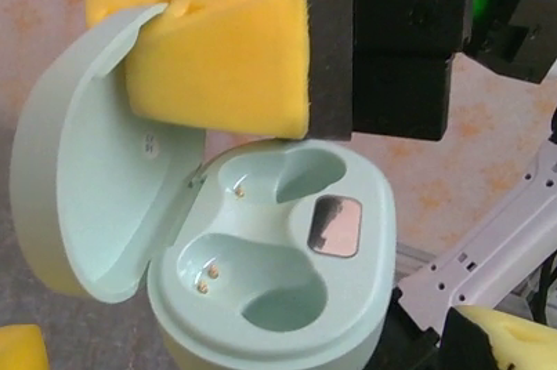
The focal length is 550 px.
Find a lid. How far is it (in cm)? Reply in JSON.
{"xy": [100, 173], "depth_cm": 8.8}
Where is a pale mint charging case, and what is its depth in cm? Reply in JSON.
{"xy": [263, 245], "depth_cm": 9.1}
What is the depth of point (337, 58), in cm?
12.3
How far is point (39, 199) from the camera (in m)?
0.072
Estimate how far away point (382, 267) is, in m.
0.084
